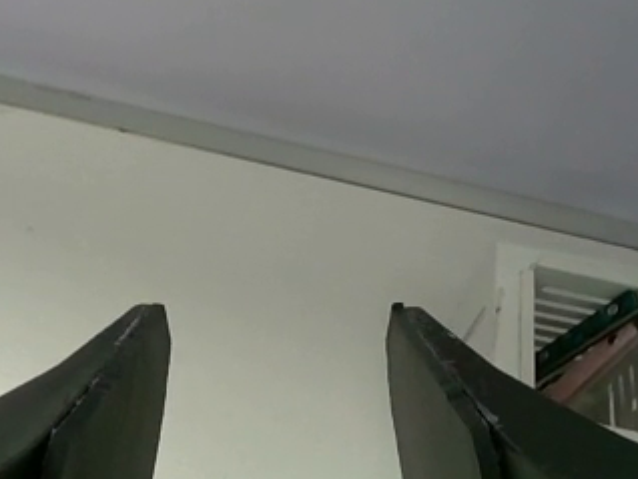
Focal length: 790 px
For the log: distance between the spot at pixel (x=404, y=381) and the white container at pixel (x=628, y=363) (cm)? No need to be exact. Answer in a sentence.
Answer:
The distance from the spot at pixel (x=404, y=381) to the white container at pixel (x=628, y=363) is 34 centimetres.
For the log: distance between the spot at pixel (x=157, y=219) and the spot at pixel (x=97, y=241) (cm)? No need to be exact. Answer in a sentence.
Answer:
The distance from the spot at pixel (x=157, y=219) to the spot at pixel (x=97, y=241) is 4 centimetres.
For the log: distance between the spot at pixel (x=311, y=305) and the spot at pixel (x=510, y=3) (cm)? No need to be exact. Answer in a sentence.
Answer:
The distance from the spot at pixel (x=311, y=305) to the spot at pixel (x=510, y=3) is 22 centimetres.
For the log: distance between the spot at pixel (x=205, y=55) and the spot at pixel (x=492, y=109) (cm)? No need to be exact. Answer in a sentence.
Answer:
The distance from the spot at pixel (x=205, y=55) to the spot at pixel (x=492, y=109) is 19 centimetres.
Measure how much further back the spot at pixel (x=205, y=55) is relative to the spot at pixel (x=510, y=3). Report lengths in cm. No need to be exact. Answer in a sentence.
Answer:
The front-to-back separation from the spot at pixel (x=510, y=3) back to the spot at pixel (x=205, y=55) is 8 centimetres.
